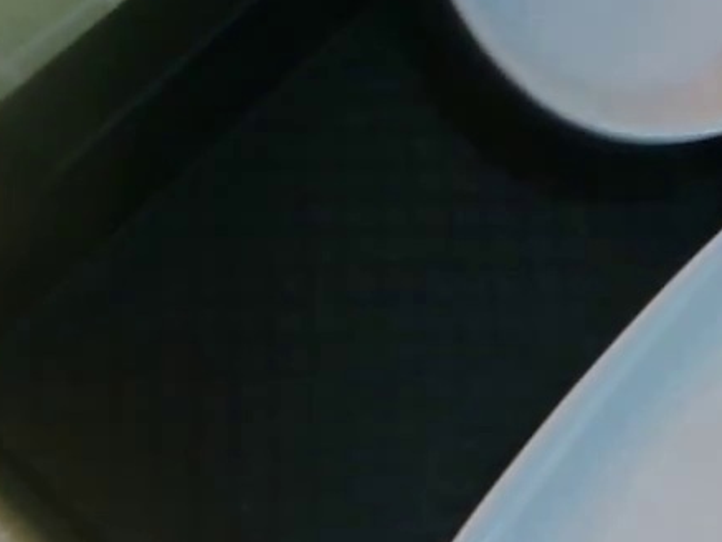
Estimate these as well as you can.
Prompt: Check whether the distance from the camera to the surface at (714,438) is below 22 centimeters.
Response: no

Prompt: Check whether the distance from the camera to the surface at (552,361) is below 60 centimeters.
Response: yes

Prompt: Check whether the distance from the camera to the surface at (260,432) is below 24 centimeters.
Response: no

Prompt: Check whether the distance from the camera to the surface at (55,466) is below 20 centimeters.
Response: no

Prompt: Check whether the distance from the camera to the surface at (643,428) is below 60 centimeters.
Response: yes

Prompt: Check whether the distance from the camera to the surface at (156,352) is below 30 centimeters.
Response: no

